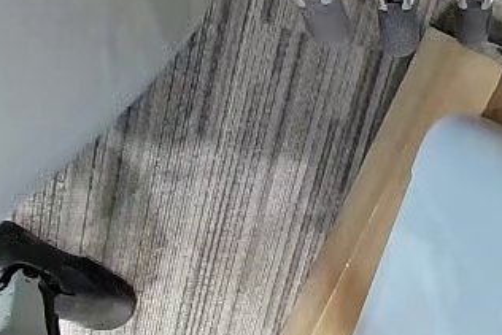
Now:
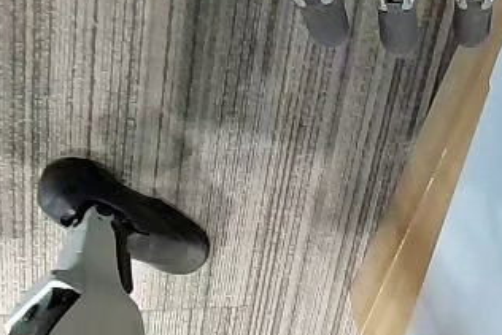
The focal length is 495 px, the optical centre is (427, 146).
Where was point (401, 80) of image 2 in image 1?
[333, 140]
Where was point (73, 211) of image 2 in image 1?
out of view
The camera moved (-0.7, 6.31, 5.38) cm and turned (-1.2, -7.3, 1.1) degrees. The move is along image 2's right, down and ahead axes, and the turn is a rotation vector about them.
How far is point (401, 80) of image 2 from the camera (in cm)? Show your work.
In image 1: (333, 140)
Lens distortion: small
Corrected for the turn = (333, 140) rotated by (1.2, 7.3, -1.1) degrees = (397, 131)
Shift in y = 131 - 80 = 51 px
Pixels from centre = 131 - 146 = -15 px
Depth = (focal length * move down - pixels from centre * move ahead) / shift = (495 * 6.31 - (-15) * 5.38) / 51 = (3123.45 - (-80.7)) / 51 = 3204.15 / 51 = 62.8 cm
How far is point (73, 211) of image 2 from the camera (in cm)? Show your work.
In image 1: out of view, so can't triangulate
Depth by eye ~ 52.0 cm
